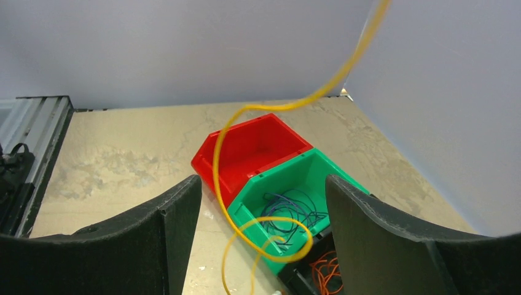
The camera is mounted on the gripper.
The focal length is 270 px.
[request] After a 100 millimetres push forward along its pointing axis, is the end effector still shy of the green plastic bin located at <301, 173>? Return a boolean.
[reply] true
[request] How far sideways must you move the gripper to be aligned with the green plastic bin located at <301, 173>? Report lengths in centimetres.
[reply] right: 6.5 centimetres
